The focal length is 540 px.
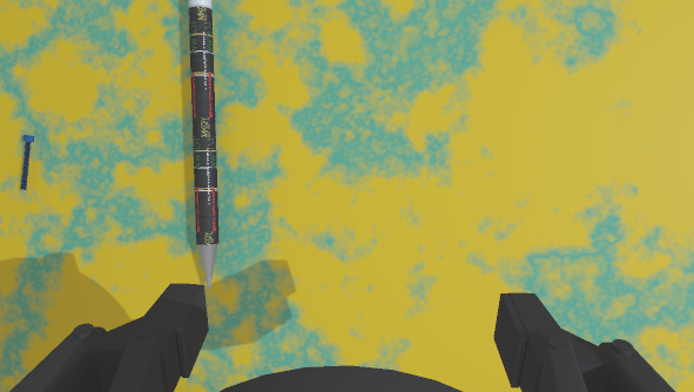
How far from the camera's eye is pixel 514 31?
9.66 inches

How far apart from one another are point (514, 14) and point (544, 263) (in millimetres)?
114

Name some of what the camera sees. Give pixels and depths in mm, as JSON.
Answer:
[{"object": "bolt", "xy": [26, 160], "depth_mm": 271}, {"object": "pen", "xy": [203, 120], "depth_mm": 253}]

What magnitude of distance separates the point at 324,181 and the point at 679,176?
6.25 inches

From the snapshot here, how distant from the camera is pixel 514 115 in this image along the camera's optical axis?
0.25 m

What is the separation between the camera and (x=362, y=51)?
25.3cm

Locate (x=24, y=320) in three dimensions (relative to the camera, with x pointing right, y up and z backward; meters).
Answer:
(-0.168, -0.065, -0.279)

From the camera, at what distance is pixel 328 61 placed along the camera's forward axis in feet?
0.84

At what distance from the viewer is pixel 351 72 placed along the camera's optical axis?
0.25 metres

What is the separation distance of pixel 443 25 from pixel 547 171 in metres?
0.08

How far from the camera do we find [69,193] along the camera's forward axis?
10.74 inches

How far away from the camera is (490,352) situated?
25.3 centimetres

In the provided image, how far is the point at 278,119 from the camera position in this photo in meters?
0.26

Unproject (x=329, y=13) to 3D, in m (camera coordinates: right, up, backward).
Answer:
(-0.008, 0.085, -0.254)
